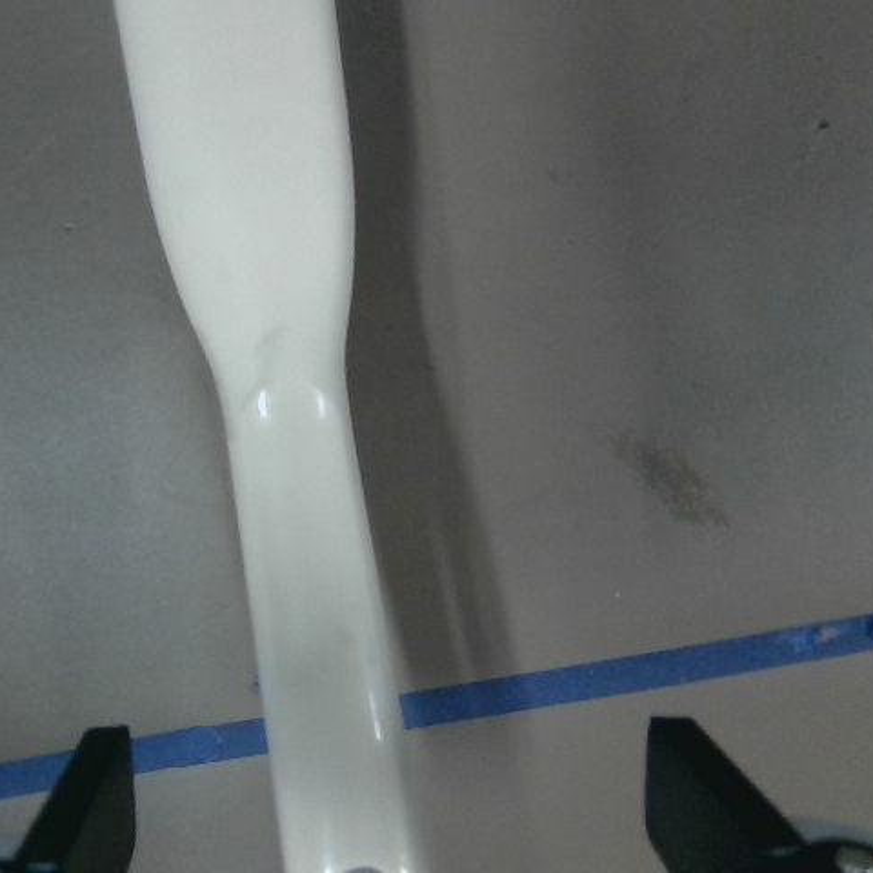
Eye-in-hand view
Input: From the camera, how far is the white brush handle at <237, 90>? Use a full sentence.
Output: The image puts the white brush handle at <237, 90> at a depth of 14.5 centimetres.
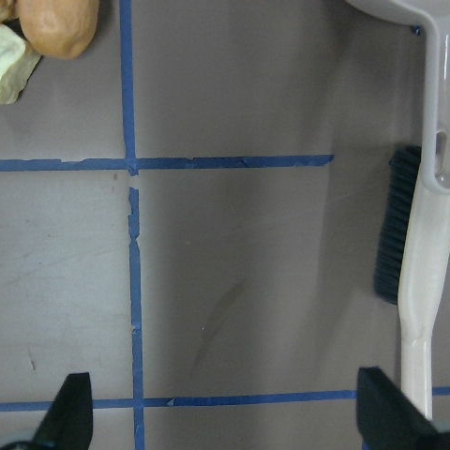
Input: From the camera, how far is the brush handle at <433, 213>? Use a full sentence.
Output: The image puts the brush handle at <433, 213> at a depth of 37.2 centimetres.
